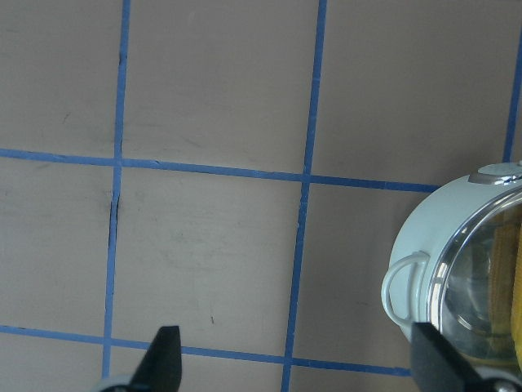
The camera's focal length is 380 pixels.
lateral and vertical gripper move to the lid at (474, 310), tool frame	right by 0.232 meters; down by 0.102 meters
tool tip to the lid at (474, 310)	0.367 meters
